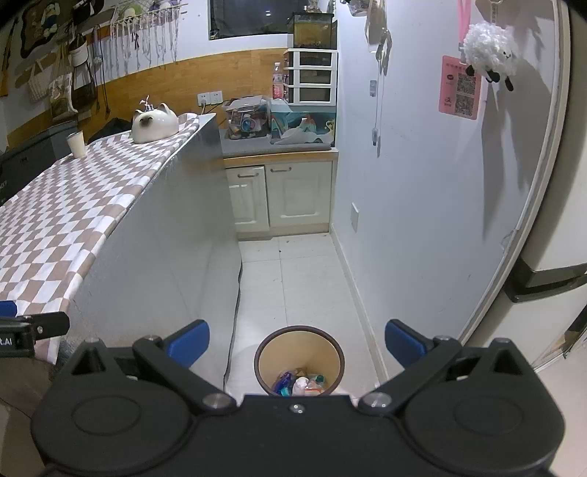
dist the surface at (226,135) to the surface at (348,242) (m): 0.96
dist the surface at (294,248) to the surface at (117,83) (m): 1.74
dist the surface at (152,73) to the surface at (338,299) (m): 1.87
